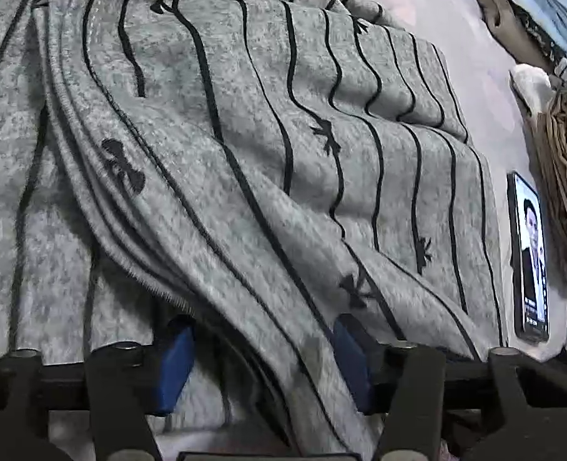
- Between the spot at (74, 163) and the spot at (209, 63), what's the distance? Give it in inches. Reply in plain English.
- About 2.7 in apart.
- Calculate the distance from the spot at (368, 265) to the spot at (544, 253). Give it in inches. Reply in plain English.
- Just about 12.8 in.
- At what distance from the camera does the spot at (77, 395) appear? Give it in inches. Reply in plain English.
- Close to 3.5 in.
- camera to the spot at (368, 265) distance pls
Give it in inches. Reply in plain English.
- Maybe 6.9 in.
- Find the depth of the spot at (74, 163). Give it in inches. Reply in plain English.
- Depth: 5.2 in.
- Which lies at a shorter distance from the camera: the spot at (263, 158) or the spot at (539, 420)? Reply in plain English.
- The spot at (539, 420), it seems.
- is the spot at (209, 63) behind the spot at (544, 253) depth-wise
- nope
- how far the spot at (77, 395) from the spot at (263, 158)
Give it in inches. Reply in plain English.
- Estimated: 4.4 in.
